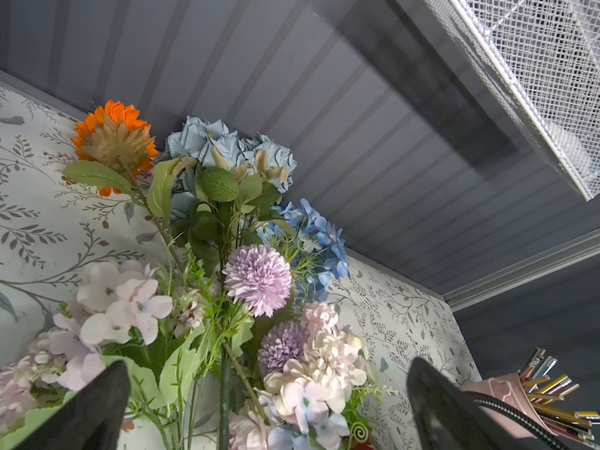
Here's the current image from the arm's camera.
Prompt: Figure out the distance from the fingertips to the blooms at 257,277. (in metres)
Response: 0.152 m

